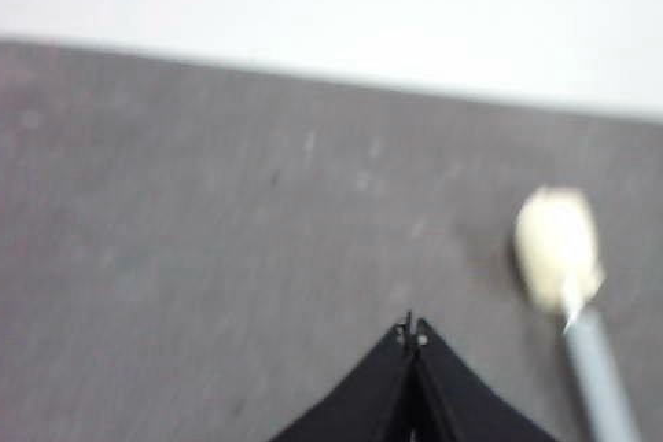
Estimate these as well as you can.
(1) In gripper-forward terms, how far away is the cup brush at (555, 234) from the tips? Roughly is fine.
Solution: ~290 mm
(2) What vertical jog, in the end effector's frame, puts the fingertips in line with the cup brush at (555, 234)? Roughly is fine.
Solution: 92 mm down
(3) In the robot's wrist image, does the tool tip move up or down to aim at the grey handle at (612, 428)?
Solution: down
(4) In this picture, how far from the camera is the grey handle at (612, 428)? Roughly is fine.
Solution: ~321 mm
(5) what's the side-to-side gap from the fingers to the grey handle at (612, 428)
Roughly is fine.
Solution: 102 mm right
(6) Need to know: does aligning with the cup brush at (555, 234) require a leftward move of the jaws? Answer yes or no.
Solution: no
